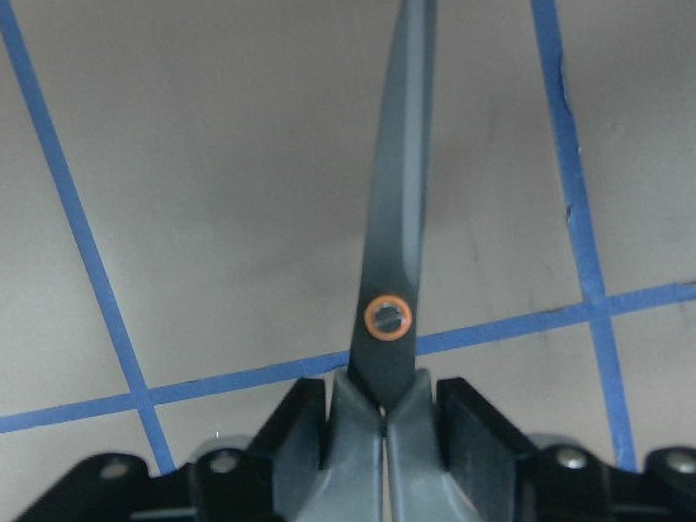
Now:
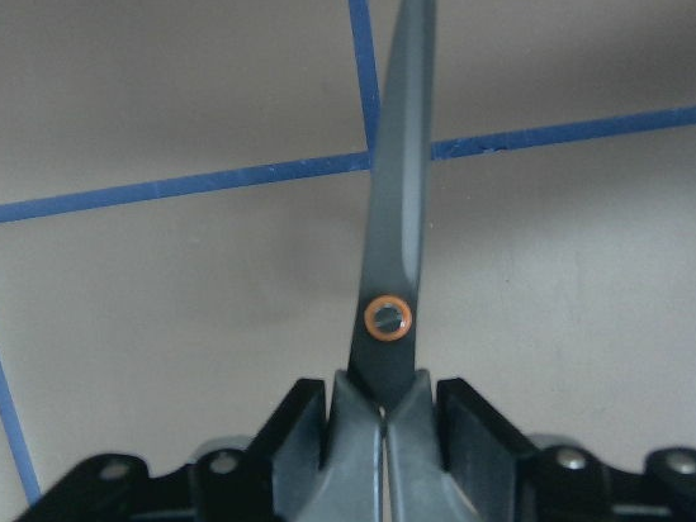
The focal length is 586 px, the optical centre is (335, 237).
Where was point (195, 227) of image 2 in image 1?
out of view
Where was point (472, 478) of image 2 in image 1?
on the gripper
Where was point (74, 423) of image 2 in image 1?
[138, 174]
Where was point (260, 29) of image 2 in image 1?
out of view
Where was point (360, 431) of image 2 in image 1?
moved
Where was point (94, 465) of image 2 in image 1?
on the gripper
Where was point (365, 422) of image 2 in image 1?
moved
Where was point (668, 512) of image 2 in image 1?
on the gripper
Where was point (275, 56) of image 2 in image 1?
out of view
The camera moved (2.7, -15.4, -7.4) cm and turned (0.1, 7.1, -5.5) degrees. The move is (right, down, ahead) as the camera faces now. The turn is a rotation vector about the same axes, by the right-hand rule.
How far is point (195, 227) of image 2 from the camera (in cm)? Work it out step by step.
Match in image 1: out of view, so can't triangulate
Depth ≈ 32.9 cm
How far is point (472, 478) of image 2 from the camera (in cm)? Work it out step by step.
Match in image 1: it moves with the camera, so can't triangulate
Depth ≈ 11.9 cm
